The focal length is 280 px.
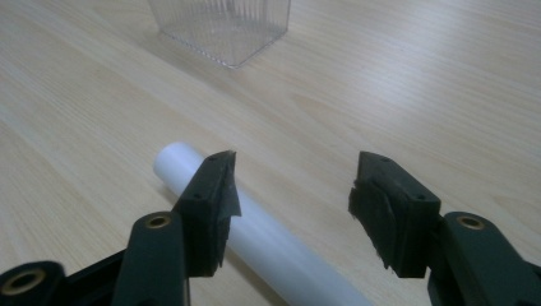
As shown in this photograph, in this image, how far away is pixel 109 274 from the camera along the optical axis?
2.47 inches

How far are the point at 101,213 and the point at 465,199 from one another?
21.2cm

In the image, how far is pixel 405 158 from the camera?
0.591 ft

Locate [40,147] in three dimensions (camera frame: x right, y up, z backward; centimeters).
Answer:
(-15.3, 0.4, -18.3)

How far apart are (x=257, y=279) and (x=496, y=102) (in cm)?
22.1

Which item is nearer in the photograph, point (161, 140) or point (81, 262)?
point (81, 262)

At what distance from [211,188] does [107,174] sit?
0.426 ft

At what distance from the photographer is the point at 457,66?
23.7 cm

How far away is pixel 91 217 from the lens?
6.09 inches

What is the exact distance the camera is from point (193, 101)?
20.8cm

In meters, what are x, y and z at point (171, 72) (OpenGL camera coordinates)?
(-0.081, 0.067, -0.228)

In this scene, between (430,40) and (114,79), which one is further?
(430,40)

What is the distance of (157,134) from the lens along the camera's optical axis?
0.19m

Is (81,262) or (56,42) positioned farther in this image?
(56,42)

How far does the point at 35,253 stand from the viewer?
0.470ft

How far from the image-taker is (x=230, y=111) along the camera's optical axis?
20.3 centimetres

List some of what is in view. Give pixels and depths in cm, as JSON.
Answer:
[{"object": "smooth white plastic cylinder", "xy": [255, 235], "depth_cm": 12.8}]
